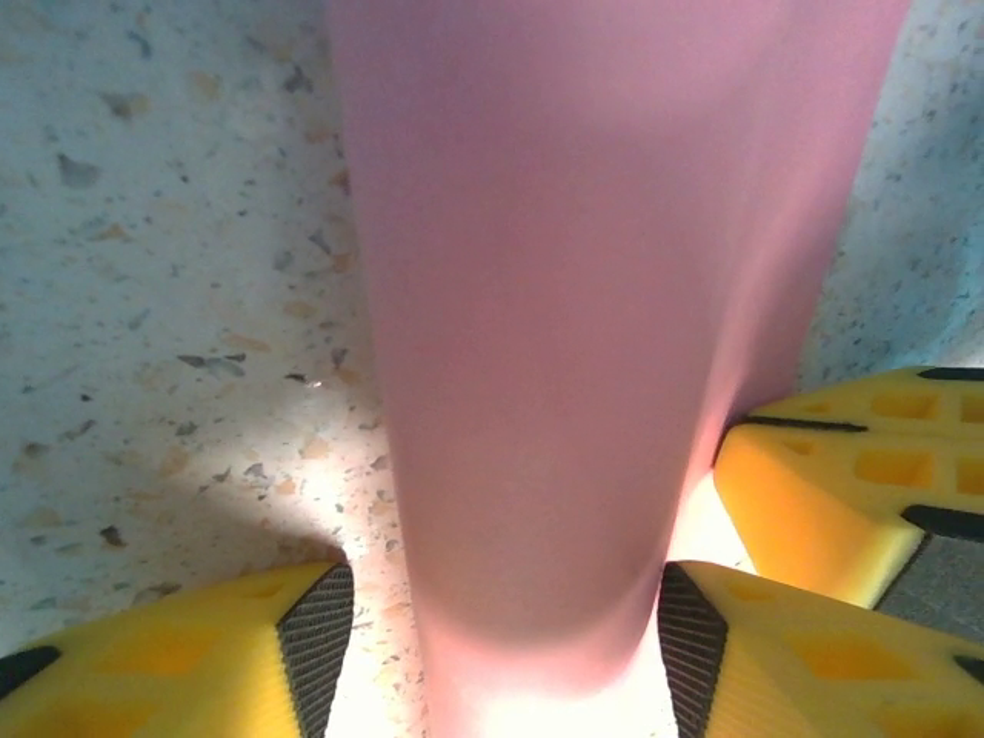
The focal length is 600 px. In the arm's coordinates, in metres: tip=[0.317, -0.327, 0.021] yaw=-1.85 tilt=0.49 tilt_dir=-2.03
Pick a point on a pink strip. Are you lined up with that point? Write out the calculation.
Pink strip: pixel (600, 308)
Spot straight below the gripper: (488, 569)
Offset right in the picture ≈ 0.016 m
Offset up in the picture ≈ 0.042 m
Picture right, in the arm's axes = (cos(yaw), sin(yaw)) = (cos(-1.85), sin(-1.85)) = (-0.276, -0.961)
Picture up, in the arm's axes = (-sin(yaw), cos(yaw)) = (0.961, -0.276)
Move = offset right · picture right + offset up · picture up = 0.016 · (-0.276, -0.961) + 0.042 · (0.961, -0.276) = (0.036, -0.027) m
New position = tip + move = (0.317, -0.327) + (0.036, -0.027) = (0.353, -0.354) m
Distance to move = √(0.036² + (-0.027)²) = 0.045 m
Lined up (within 0.02 m)? 0.045 ≥ 0.02, so no
